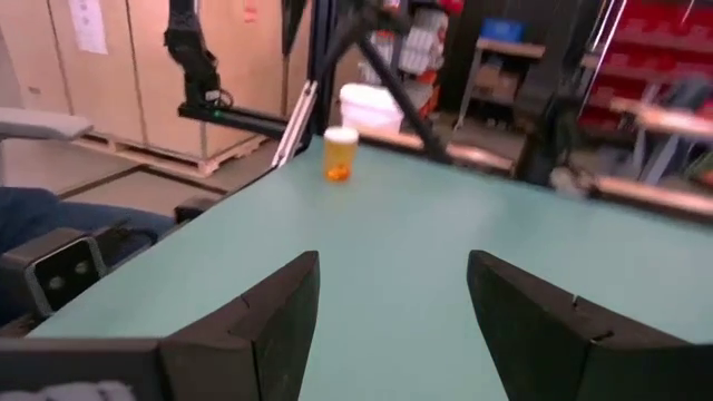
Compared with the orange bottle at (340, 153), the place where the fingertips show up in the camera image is lower.
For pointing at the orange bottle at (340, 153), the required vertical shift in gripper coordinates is down.
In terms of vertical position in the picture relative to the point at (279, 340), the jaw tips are further up.
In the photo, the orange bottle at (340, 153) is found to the left of the gripper.
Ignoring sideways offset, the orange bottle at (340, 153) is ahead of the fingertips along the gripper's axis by 38 cm.
